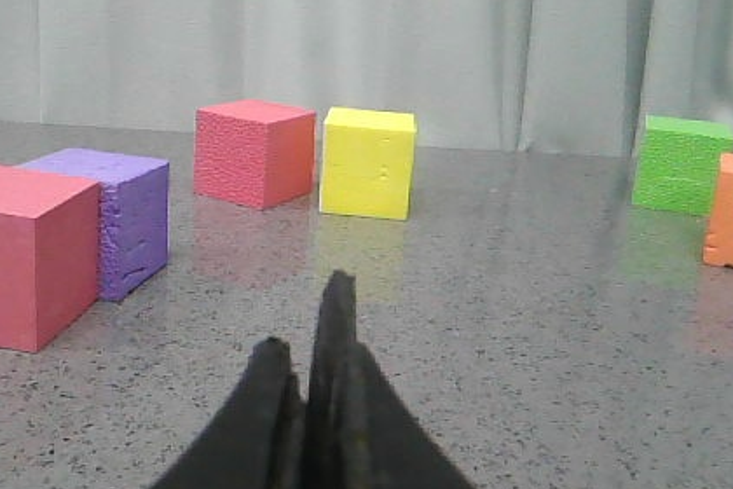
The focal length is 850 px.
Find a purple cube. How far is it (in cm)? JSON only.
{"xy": [135, 180], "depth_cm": 41.9}
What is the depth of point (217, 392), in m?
0.342
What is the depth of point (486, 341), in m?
0.403
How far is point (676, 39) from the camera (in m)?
0.777
